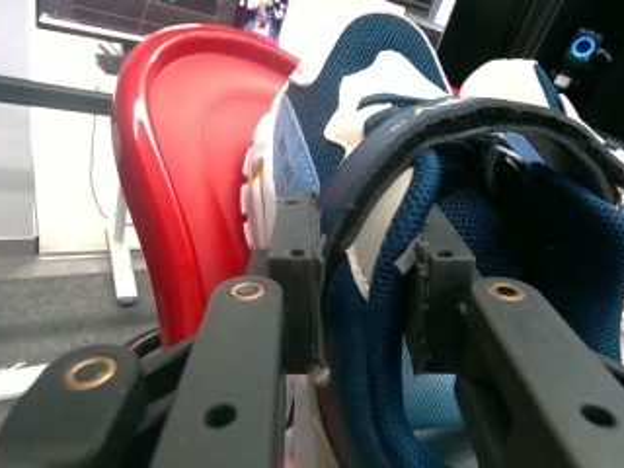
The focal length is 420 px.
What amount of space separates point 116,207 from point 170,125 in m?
1.67

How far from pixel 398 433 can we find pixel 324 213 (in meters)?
0.05

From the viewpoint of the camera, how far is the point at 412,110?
0.319 ft

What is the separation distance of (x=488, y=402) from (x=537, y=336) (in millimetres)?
16

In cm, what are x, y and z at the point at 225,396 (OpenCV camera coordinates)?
(-1.1, 2.1, 5.5)

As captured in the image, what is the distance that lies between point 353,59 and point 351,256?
10.1 centimetres

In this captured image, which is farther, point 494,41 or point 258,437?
point 494,41

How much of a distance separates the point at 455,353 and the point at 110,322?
1.52 metres

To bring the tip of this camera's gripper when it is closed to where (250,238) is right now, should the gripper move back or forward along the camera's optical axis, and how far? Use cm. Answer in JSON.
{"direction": "forward", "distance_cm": 6.1}

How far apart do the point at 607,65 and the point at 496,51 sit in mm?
317

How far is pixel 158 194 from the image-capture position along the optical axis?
0.547 ft

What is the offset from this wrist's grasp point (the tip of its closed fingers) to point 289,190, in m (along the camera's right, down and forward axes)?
(-0.021, -0.016, 0.024)

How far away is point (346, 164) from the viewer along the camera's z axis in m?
0.10

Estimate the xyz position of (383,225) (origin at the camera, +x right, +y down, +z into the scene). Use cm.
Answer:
(1.6, -0.2, 9.3)

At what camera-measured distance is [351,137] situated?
127mm

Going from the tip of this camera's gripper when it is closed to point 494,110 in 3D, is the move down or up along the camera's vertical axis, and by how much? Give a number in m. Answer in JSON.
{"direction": "up", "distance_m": 0.029}

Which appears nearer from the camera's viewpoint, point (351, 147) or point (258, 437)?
point (258, 437)

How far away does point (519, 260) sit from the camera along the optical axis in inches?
4.96

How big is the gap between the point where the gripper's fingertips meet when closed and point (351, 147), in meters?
0.03

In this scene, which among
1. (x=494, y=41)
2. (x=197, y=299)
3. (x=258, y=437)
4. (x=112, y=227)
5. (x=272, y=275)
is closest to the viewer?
(x=258, y=437)

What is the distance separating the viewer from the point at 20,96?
794 mm

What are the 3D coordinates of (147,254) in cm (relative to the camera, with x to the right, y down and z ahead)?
(-6.3, 0.8, 16.5)

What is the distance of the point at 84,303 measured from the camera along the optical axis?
1.46 meters

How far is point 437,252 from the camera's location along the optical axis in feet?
0.27

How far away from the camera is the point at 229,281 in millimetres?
80

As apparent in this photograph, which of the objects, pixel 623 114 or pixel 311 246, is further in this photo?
pixel 623 114

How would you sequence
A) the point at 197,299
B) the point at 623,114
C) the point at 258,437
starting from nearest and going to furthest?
the point at 258,437 < the point at 197,299 < the point at 623,114
